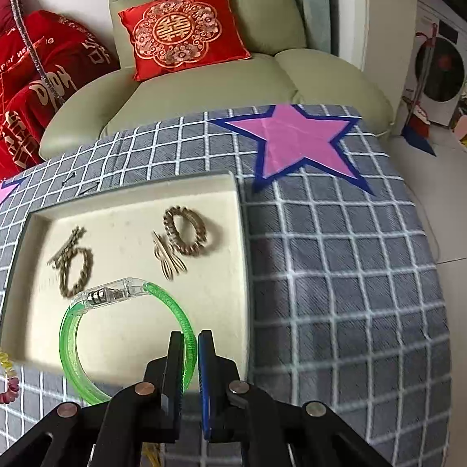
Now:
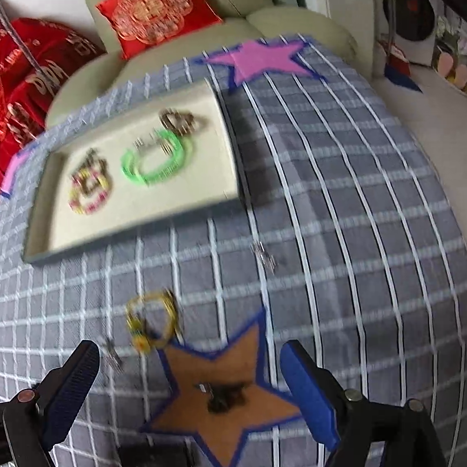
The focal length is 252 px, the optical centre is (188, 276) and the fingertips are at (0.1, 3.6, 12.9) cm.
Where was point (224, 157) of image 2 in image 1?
[235, 300]
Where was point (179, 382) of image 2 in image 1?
out of view
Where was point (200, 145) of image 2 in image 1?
[208, 275]
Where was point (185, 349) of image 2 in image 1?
out of view
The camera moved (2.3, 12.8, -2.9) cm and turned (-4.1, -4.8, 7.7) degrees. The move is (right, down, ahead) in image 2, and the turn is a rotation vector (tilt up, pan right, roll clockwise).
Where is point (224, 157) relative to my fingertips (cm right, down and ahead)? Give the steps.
Match in image 1: (235, 300)
Lens distortion: too large to triangulate
Estimated depth ≈ 24.9 cm
Right of the camera ≈ 3.9 cm
Down from the camera ≈ -12.8 cm
Offset = (right, down, depth) - fingertips = (3.9, -12.8, 24.9) - (0.1, 3.6, 12.9) = (3.8, -16.4, 12.0) cm
Between the fingers? no
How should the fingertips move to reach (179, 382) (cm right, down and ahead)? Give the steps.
Match in image 1: out of view, so can't triangulate
Estimated depth ≈ 21.0 cm
Right of the camera ≈ -0.8 cm
Down from the camera ≈ 9.5 cm
Offset = (right, down, depth) - fingertips = (-0.8, 9.5, 21.0) - (0.1, 3.6, 12.9) = (-0.9, 5.9, 8.1) cm
Between the fingers? no
